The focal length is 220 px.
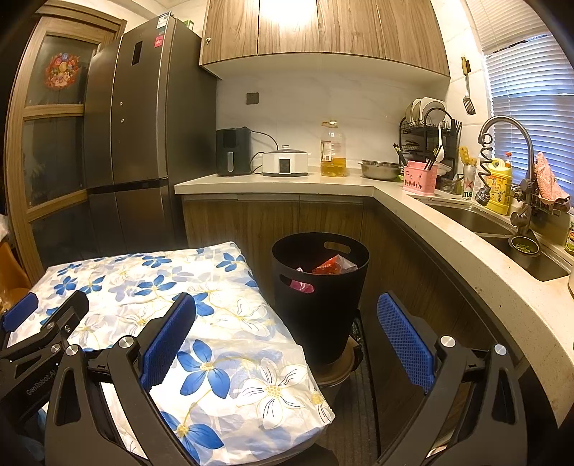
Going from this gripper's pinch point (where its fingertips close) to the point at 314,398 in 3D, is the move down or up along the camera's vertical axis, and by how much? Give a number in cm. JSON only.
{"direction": "down", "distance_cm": 18.4}

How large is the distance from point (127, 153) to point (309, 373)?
3.937 ft

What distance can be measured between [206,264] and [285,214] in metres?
0.52

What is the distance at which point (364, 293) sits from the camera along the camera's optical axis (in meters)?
1.09

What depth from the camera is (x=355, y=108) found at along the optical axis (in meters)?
1.29

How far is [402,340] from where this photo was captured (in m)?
0.08

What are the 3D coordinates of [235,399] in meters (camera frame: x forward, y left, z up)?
(0.232, 0.068, -0.220)

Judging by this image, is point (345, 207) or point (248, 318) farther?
point (345, 207)

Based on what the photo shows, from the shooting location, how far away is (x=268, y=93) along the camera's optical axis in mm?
1322

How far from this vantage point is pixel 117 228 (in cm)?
103.9

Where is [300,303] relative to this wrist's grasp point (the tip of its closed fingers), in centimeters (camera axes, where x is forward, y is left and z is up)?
(30.2, -2.9, -10.2)

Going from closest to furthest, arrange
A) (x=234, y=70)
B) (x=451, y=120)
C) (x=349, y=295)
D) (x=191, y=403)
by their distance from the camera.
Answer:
(x=191, y=403)
(x=349, y=295)
(x=451, y=120)
(x=234, y=70)

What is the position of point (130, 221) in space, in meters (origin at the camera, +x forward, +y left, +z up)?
(1.008, 0.858, 0.074)

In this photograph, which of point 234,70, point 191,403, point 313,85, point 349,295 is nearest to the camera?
point 191,403

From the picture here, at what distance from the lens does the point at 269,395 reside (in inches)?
9.54

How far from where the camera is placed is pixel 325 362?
52.7 cm

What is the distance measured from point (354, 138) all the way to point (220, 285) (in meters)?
1.33

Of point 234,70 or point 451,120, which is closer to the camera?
point 451,120

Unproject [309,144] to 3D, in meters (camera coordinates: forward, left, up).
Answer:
(1.417, -0.163, 0.612)

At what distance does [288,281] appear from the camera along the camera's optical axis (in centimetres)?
44.1

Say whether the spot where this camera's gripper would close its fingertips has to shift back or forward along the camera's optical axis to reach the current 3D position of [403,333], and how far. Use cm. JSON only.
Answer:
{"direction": "back", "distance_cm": 4.7}

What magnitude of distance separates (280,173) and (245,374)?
3.485 ft

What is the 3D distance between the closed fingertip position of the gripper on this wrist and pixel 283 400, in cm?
21.3

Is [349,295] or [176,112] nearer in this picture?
[349,295]

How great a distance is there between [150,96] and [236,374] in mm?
1145

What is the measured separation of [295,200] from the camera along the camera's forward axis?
100.9 centimetres

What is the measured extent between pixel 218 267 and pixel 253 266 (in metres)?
0.58
